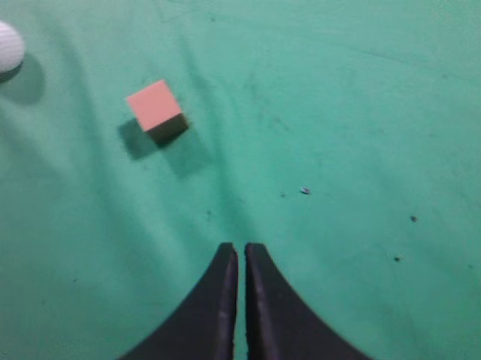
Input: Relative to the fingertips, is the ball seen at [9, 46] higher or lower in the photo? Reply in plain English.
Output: In the photo, the ball seen at [9, 46] appears higher than the fingertips.
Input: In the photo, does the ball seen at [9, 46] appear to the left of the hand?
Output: Yes
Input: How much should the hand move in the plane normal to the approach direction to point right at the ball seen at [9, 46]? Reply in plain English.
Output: Shift 17.3 centimetres to the left and 3.9 centimetres up.
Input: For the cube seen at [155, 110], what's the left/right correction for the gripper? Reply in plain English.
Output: 5.7 centimetres to the left.
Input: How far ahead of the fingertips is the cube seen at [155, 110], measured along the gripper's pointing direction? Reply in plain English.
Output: That'd be 16.3 centimetres.
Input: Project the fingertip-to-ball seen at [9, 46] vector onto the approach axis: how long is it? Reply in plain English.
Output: Roughly 20.5 centimetres.
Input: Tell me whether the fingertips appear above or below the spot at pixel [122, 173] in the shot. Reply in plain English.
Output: The fingertips appear below the spot at pixel [122, 173] in the shot.
